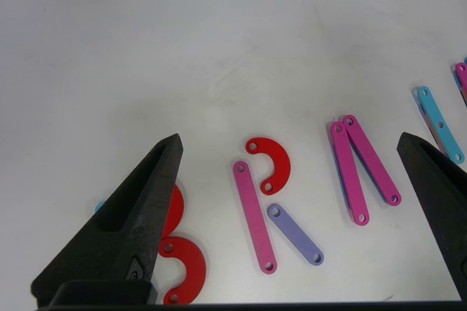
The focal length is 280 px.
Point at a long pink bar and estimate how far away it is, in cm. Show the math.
Position in the image: (341, 143)
Opposite edges: (335, 121), (362, 225)
Apparent size = sqrt((362 - 335)^2 + (225 - 121)^2) = 107 px
True size: about 13.0 cm
Distance = focal length * true size / apparent size = 280 * 13.0 / 107 = 34.0 cm
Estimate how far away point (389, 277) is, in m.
0.341
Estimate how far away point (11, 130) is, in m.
0.277
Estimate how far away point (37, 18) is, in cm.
30.2
